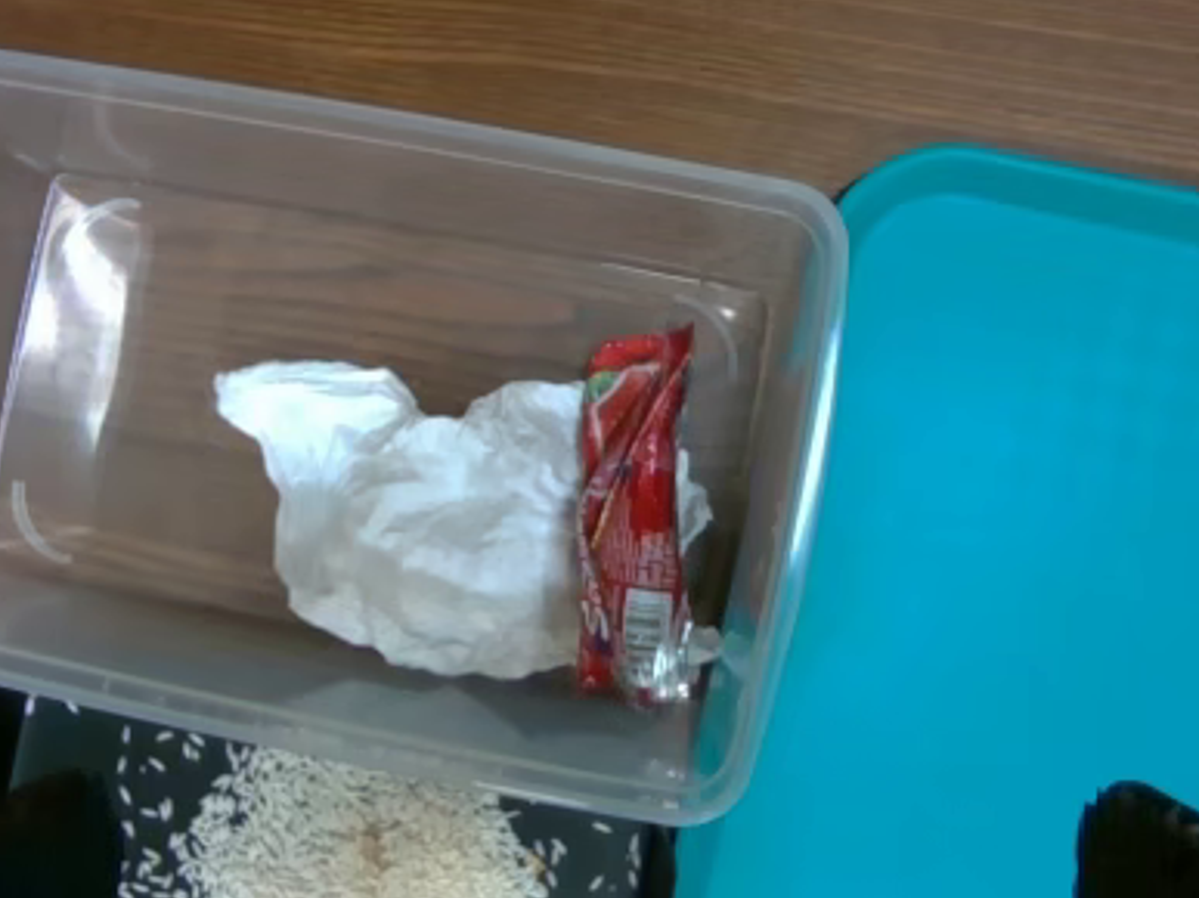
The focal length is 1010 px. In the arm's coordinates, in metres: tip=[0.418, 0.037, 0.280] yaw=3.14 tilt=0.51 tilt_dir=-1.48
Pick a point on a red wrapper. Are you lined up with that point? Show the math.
Red wrapper: at (639, 667)
Spot straight below the gripper: (639, 599)
Offset right in the picture ≈ 0.001 m
Offset up in the picture ≈ -0.022 m
Picture right, in the arm's axes = (cos(yaw), sin(yaw)) = (cos(3.14), sin(3.14)) = (-1.000, 0.002)
Picture up, in the arm's axes = (-sin(yaw), cos(yaw)) = (-0.002, -1.000)
Move = offset right · picture right + offset up · picture up = 0.001 · (-1.000, 0.002) + (-0.022) · (-0.002, -1.000) = (-0.001, 0.022) m
Goal = tip + move = (0.418, 0.037) + (-0.001, 0.022) = (0.417, 0.059) m
Length of the move = √((-0.001)² + 0.022²) = 0.022 m
Lined up (within 0.02 m)? 0.022 ≥ 0.02, so no
